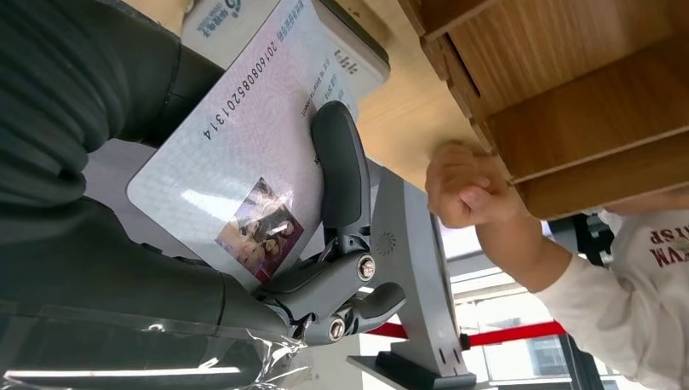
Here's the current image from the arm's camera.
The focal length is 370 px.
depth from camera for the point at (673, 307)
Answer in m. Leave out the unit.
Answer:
0.598
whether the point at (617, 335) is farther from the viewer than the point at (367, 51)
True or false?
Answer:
true
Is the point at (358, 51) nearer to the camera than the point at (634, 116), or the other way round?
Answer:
point at (634, 116)
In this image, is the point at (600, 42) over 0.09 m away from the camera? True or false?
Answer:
true
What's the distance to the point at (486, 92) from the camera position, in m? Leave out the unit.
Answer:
0.235
